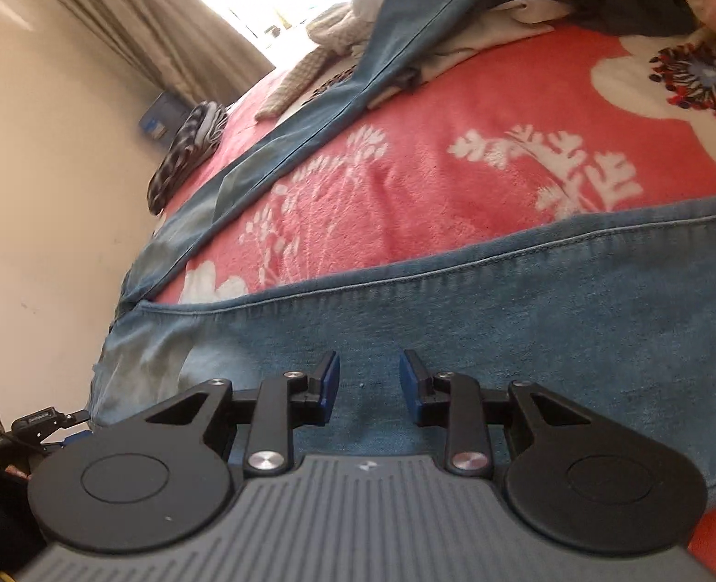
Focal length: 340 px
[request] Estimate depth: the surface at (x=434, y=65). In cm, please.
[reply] The camera is 27.9 cm from the surface at (x=434, y=65).
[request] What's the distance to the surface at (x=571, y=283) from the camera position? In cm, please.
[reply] I'd estimate 13.5 cm.
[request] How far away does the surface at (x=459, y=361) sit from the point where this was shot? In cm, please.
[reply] It's roughly 15.5 cm from the lens.
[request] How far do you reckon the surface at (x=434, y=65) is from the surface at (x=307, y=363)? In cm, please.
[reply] They're about 29.5 cm apart.
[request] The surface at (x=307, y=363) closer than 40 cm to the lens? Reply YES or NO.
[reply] YES.
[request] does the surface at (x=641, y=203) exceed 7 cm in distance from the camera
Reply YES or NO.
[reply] YES.
